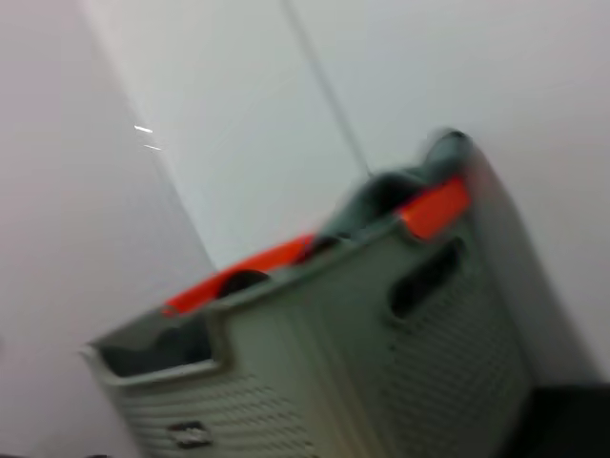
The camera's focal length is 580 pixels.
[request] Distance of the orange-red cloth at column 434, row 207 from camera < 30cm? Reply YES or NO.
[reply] NO
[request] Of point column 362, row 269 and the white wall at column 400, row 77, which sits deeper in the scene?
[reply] white wall at column 400, row 77
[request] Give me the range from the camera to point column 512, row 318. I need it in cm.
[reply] 54.9
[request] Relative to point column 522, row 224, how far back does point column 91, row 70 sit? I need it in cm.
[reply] 34.5
